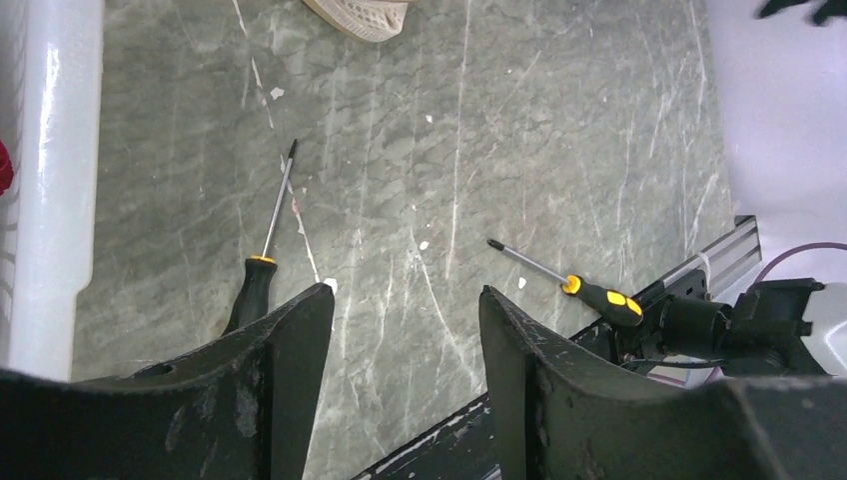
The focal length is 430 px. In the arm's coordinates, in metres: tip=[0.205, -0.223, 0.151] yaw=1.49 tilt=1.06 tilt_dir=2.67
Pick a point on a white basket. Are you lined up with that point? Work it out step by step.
White basket: pixel (51, 29)
Spot straight below the gripper: (284, 280)
Gap right in the picture ≈ -0.101 m
Gap up in the picture ≈ 0.076 m
Picture right, in the arm's axes = (cos(yaw), sin(yaw)) = (cos(1.49), sin(1.49)) = (0.081, 0.997)
Picture up, in the arm's axes = (-sin(yaw), cos(yaw)) = (-0.997, 0.081)
Move = gap right × picture right + gap up × picture up = -0.101 × (0.081, 0.997) + 0.076 × (-0.997, 0.081) = (-0.084, -0.095) m
Target = tip + move = (0.205, -0.223) + (-0.084, -0.095) = (0.121, -0.318) m
Distance to move = √((-0.084)² + (-0.095)²) = 0.127 m
Lined up (within 0.02 m)? 0.127 ≥ 0.02, so no
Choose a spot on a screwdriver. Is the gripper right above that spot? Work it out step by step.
Screwdriver: pixel (618, 309)
Spot straight below the gripper: (284, 280)
Gap right in the picture ≈ 0.310 m
Gap up in the picture ≈ -0.031 m
Picture right, in the arm's axes = (cos(yaw), sin(yaw)) = (cos(1.49), sin(1.49)) = (0.081, 0.997)
Picture up, in the arm's axes = (-sin(yaw), cos(yaw)) = (-0.997, 0.081)
Move = gap right × picture right + gap up × picture up = 0.310 × (0.081, 0.997) + (-0.031) × (-0.997, 0.081) = (0.056, 0.307) m
Target = tip + move = (0.205, -0.223) + (0.056, 0.307) = (0.261, 0.084) m
Distance to move = √(0.056² + 0.307²) = 0.312 m
Lined up (within 0.02 m)? 0.312 ≥ 0.02, so no
